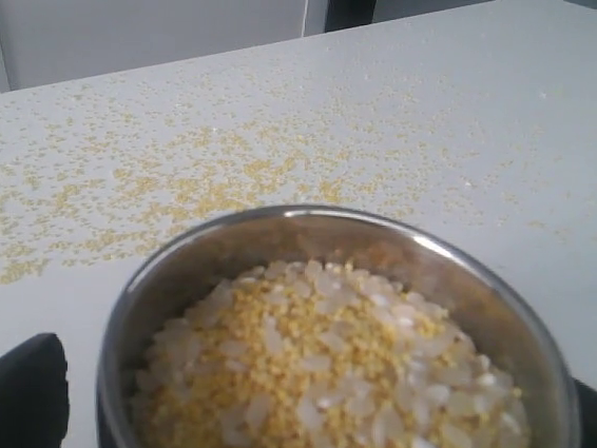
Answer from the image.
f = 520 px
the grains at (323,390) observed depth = 3.0 inches
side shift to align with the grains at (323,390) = right by 0.3 inches
